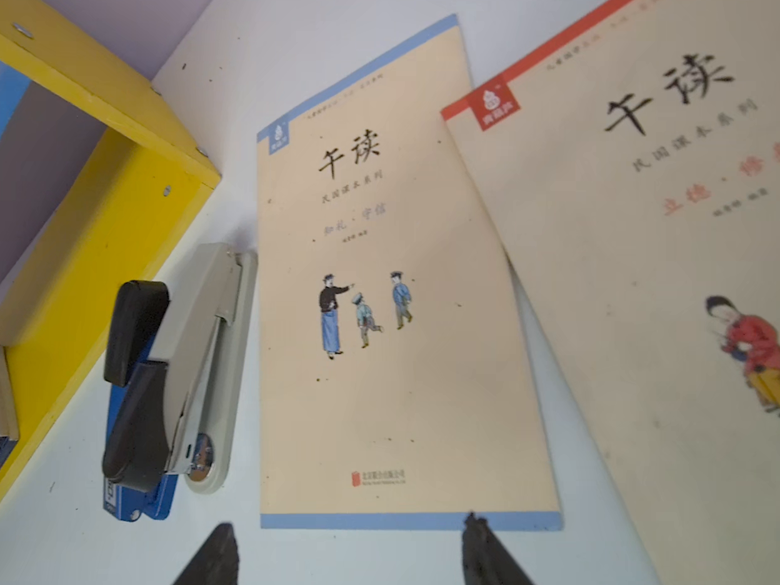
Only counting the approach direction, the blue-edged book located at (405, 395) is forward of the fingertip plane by 4.2 in.
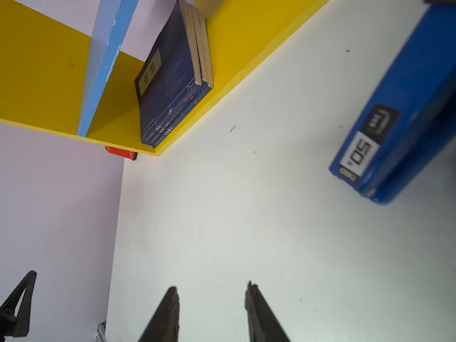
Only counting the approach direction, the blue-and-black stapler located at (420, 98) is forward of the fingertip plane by 1.5 in.
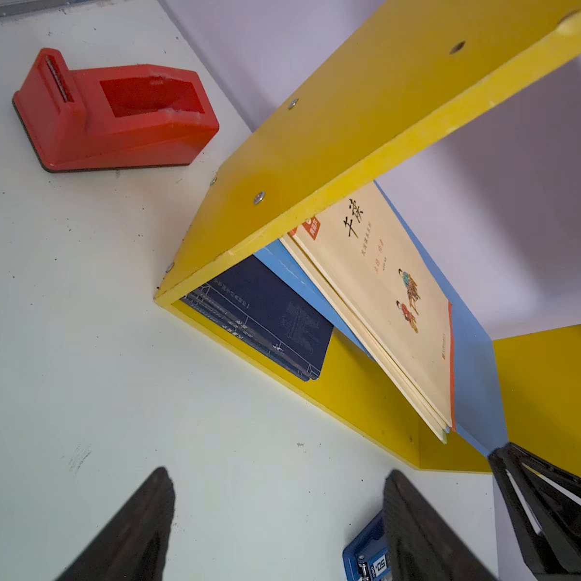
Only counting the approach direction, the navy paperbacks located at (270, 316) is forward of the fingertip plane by 9.8 in.
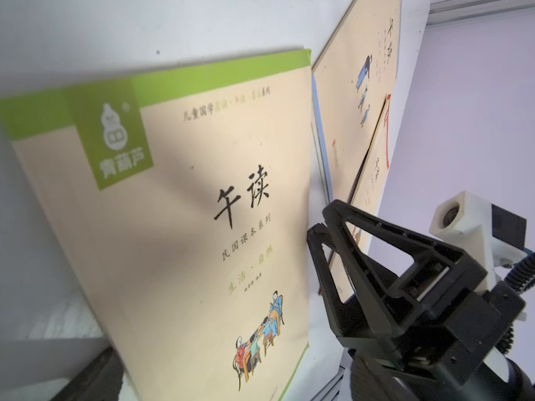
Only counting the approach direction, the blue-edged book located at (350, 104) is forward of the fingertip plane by 7.7 in.
